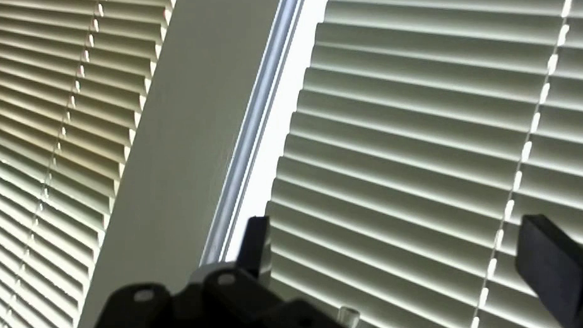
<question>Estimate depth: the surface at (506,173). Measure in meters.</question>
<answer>0.287m.</answer>
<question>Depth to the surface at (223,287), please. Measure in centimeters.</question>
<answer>11.3cm.</answer>
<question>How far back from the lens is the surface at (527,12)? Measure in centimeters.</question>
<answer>29.3cm.</answer>
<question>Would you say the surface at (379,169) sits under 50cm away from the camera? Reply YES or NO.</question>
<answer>YES.</answer>
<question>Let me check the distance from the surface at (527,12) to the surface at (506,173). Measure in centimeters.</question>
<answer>10.5cm.</answer>
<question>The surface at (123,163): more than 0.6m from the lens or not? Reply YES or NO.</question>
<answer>NO.</answer>
